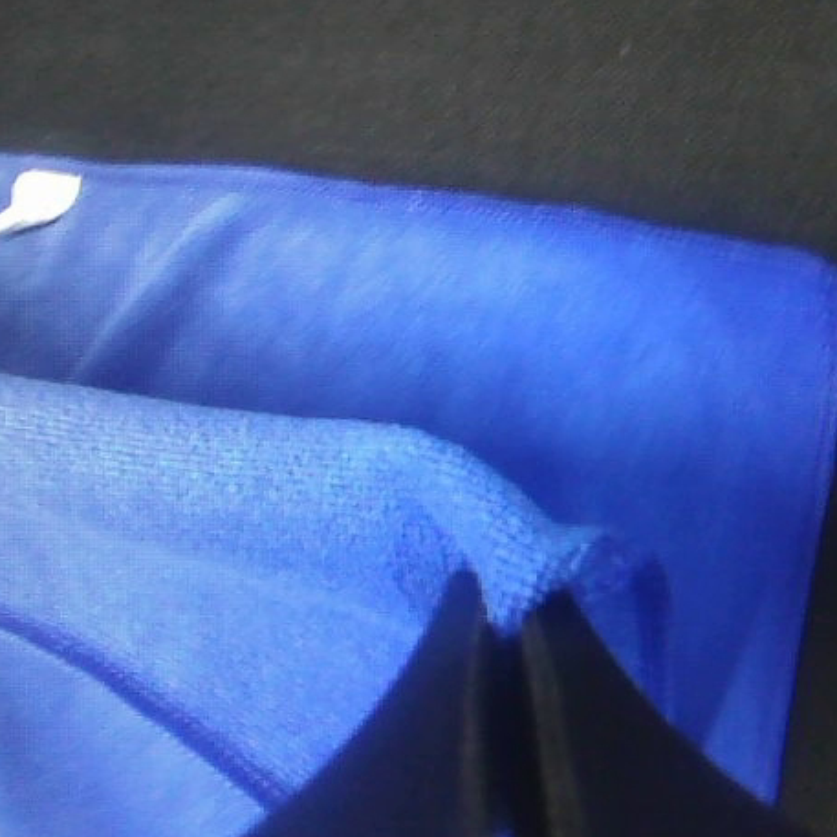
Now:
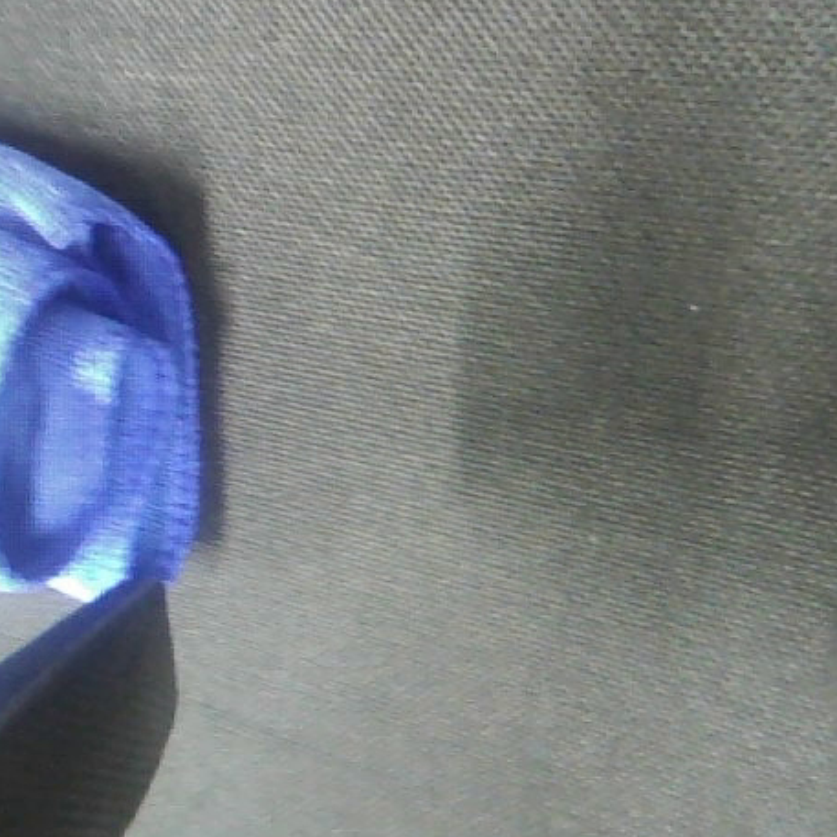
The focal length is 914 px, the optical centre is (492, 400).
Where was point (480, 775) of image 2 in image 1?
out of view
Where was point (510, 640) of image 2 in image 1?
out of view
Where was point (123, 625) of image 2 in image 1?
on the gripper
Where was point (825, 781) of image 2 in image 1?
out of view
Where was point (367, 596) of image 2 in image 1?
out of view
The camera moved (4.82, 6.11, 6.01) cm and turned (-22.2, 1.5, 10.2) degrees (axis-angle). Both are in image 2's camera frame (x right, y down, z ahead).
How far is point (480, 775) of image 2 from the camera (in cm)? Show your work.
Match in image 1: out of view, so can't triangulate
Depth ≈ 19.4 cm
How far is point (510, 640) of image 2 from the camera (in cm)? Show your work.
Match in image 1: out of view, so can't triangulate
Depth ≈ 18.3 cm
